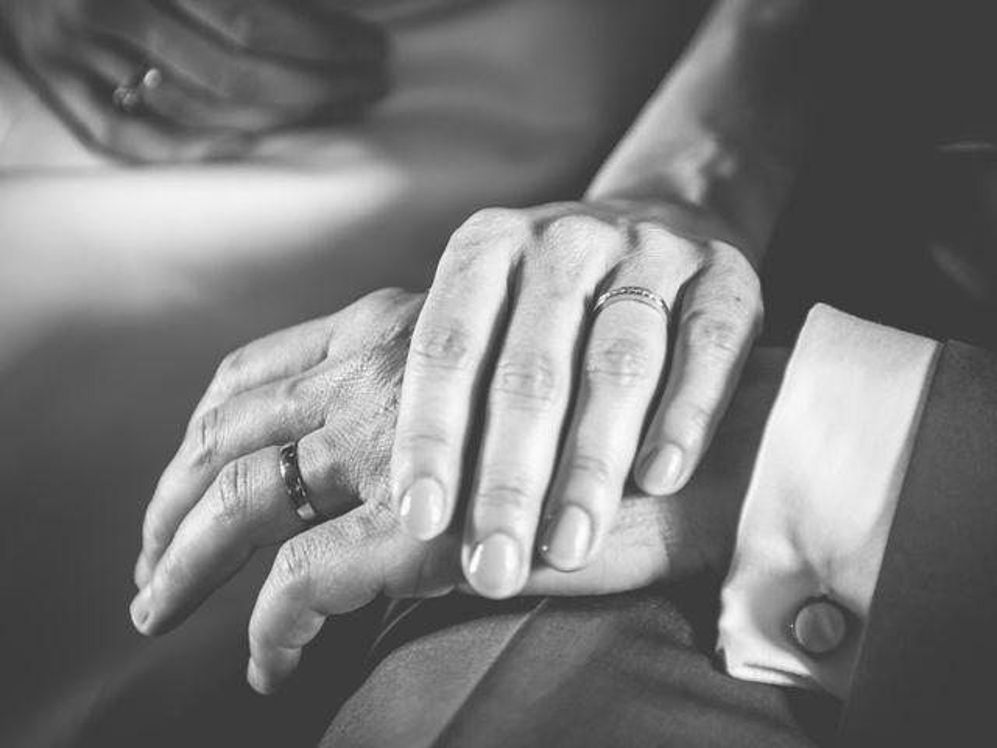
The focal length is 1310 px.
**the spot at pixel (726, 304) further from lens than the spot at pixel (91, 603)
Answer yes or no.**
No

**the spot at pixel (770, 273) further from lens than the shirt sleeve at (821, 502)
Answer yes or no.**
Yes

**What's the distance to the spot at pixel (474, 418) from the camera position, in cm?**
34.3 cm

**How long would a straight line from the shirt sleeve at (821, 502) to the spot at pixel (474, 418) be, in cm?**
9.1 cm

